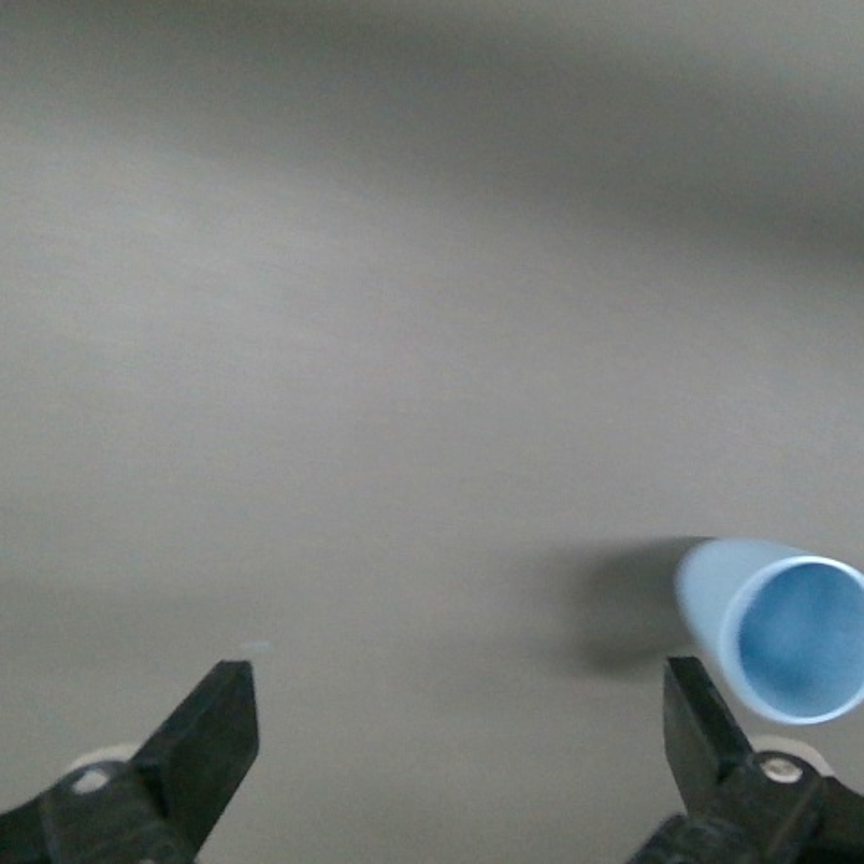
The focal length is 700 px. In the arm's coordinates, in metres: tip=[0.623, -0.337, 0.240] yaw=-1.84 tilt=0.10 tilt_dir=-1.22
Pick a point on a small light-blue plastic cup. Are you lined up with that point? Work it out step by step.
Small light-blue plastic cup: at (794, 625)
Going straight down, the gripper lands at: (456, 533)
Offset right in the image ≈ 0.184 m
Offset up in the image ≈ -0.051 m
Image right, in the arm's axes = (cos(yaw), sin(yaw)) = (cos(-1.84), sin(-1.84)) = (-0.266, -0.964)
Image up, in the arm's axes = (-sin(yaw), cos(yaw)) = (0.964, -0.266)
Move = offset right · image right + offset up · image up = 0.184 · (-0.266, -0.964) + (-0.051) · (0.964, -0.266) = (-0.098, -0.164) m
Target = tip + move = (0.623, -0.337) + (-0.098, -0.164) = (0.525, -0.501) m
Distance to move = √((-0.098)² + (-0.164)²) = 0.191 m
Lined up (within 0.02 m)? 0.191 ≥ 0.02, so no
